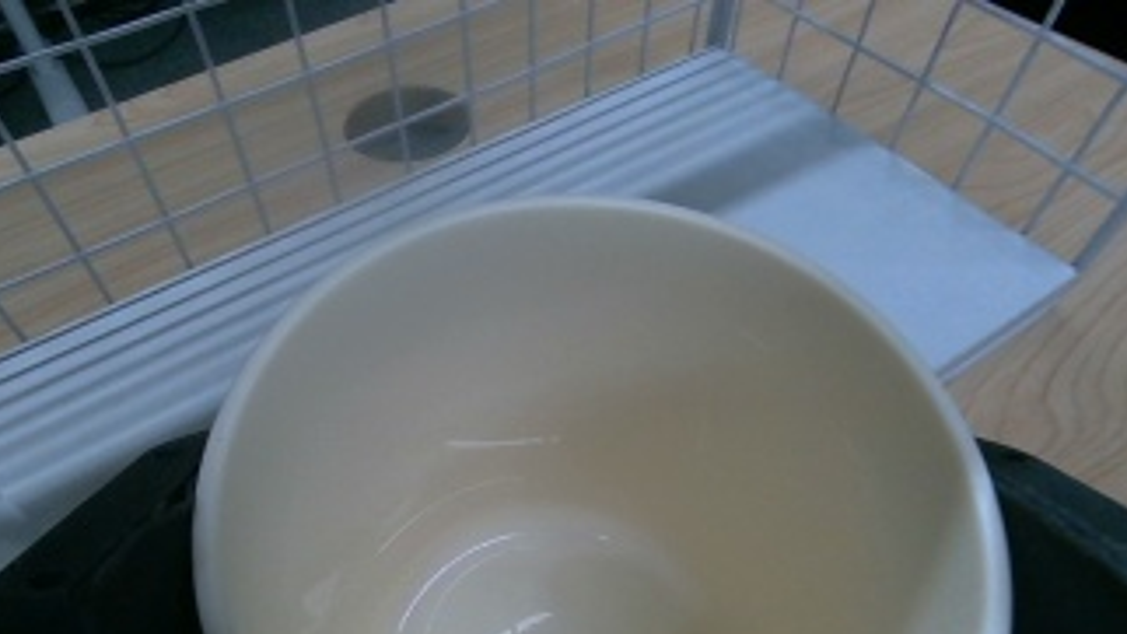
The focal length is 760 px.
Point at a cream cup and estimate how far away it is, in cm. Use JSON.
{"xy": [596, 527], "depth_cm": 12.3}
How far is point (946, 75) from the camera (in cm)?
30.4
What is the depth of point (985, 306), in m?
0.21
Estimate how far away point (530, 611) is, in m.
0.12
